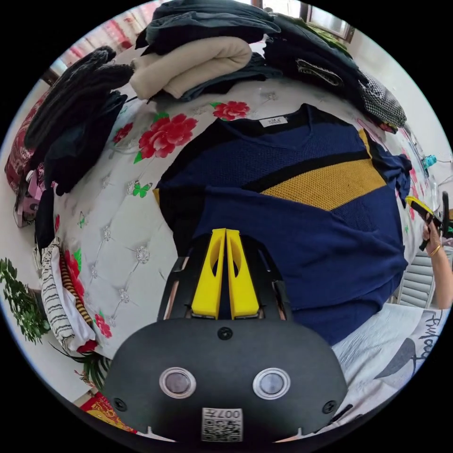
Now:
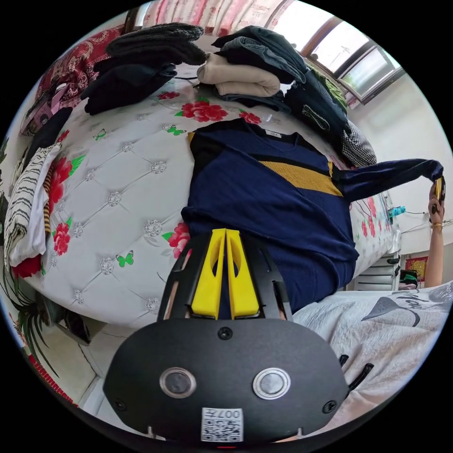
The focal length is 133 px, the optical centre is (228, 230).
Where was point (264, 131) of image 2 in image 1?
[258, 125]
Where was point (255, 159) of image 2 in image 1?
[258, 192]
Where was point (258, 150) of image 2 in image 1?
[260, 169]
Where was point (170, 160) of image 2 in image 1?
[150, 241]
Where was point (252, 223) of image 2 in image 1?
hidden
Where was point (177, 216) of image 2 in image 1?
hidden
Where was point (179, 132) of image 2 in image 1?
[145, 191]
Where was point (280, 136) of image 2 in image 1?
[285, 119]
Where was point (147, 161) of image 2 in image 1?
[129, 250]
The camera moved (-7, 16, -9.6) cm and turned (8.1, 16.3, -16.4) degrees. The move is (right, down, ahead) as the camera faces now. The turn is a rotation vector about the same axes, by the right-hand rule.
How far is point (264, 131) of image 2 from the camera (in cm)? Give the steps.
In image 1: (258, 125)
Lens distortion: too large to triangulate
Depth by eye: about 36.1 cm
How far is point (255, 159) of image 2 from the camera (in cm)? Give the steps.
In image 1: (258, 192)
Lens distortion: too large to triangulate
Depth by eye: about 31.0 cm
